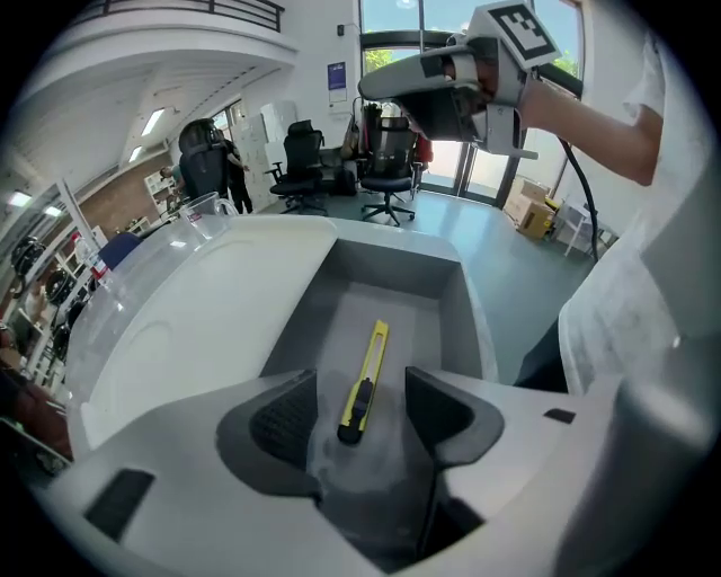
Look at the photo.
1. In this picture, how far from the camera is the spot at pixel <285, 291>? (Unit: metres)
0.097 metres
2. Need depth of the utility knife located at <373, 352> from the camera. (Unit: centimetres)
13.2 centimetres
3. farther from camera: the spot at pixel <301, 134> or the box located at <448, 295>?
the spot at pixel <301, 134>
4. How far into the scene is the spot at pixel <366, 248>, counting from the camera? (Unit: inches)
6.1 inches
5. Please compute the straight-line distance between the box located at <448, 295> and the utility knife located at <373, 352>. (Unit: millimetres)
89 millimetres
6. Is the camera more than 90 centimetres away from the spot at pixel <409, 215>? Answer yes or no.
yes
